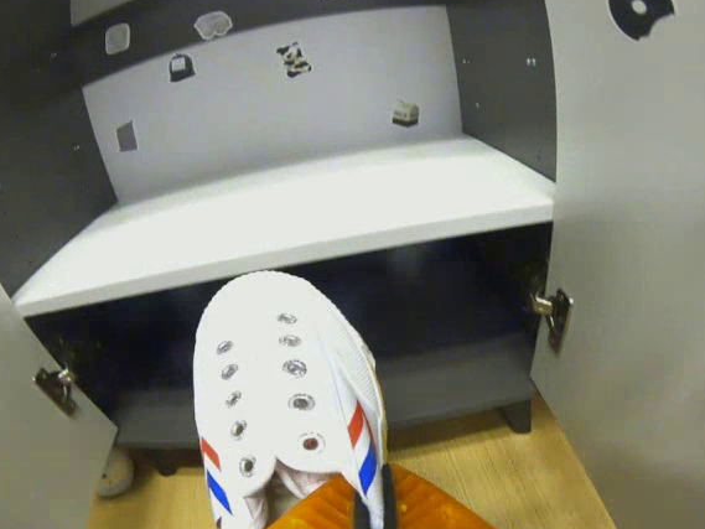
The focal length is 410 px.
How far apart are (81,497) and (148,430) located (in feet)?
0.426

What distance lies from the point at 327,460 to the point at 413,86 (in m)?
0.482

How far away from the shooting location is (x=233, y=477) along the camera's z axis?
11.2 centimetres

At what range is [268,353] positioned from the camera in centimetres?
14.5

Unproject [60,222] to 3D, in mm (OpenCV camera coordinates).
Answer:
(-340, -60, 365)

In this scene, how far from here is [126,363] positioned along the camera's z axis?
1.478 ft

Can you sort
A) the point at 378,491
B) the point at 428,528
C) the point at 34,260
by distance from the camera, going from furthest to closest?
the point at 34,260
the point at 378,491
the point at 428,528

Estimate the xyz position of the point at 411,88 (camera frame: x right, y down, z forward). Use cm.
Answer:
(7.3, -25.6, 45.5)

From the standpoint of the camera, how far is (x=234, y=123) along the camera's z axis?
0.464 metres

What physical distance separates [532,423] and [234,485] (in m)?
0.458

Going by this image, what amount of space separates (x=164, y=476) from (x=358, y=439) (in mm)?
496

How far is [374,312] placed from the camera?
20.01 inches

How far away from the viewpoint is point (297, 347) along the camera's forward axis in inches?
5.74

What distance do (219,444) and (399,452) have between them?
1.285ft

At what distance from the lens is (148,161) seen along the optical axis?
476 millimetres

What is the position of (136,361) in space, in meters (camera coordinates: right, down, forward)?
(-0.300, 0.147, 0.473)

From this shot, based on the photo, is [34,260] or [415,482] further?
[34,260]

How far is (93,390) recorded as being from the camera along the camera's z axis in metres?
0.357

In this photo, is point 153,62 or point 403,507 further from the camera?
point 153,62

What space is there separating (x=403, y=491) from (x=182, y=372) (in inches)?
16.69

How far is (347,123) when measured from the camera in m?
0.478

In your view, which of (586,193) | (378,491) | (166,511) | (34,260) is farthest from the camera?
(166,511)

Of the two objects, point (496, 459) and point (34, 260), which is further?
point (496, 459)
